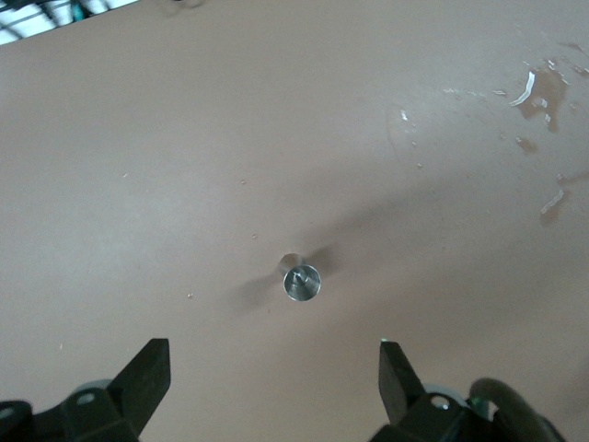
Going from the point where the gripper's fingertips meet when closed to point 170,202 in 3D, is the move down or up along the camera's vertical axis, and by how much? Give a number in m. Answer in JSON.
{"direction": "up", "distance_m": 0.097}

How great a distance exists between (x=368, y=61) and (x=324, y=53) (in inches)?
2.81

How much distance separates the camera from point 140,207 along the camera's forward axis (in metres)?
0.54

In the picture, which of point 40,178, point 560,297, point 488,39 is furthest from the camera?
point 560,297

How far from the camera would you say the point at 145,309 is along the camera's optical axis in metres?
0.55

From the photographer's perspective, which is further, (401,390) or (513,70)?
(513,70)

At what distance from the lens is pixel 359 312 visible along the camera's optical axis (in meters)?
0.59

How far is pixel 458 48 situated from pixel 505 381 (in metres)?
0.58

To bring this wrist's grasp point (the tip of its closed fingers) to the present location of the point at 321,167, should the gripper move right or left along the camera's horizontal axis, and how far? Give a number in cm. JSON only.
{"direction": "right", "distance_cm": 4.9}

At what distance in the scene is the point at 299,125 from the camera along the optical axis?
55.6 cm

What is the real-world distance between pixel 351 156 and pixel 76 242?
1.437ft

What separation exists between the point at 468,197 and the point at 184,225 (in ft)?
1.53

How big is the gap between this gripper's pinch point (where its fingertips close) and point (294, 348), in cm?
43.7

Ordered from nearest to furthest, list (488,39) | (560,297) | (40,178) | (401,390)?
(401,390) → (40,178) → (488,39) → (560,297)

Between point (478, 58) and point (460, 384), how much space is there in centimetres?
55.4

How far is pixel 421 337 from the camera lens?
605 millimetres

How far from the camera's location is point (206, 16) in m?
0.53

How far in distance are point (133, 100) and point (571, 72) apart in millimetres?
718

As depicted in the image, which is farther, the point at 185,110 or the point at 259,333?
the point at 259,333

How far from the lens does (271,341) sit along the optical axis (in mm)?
574

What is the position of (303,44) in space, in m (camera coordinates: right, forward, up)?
(0.009, 0.548, 0.278)

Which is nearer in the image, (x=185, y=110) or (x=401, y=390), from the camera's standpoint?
(x=401, y=390)

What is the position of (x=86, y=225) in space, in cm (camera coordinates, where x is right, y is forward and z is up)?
(-31.4, 52.8, 0.0)

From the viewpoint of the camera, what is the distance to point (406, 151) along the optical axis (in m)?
0.58

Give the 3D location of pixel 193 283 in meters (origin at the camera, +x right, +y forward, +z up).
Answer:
(-0.161, 0.553, -0.090)

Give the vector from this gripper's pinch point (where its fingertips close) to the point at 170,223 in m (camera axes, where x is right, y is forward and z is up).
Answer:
(-0.182, 0.378, 0.065)

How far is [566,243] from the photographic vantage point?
2.053 ft
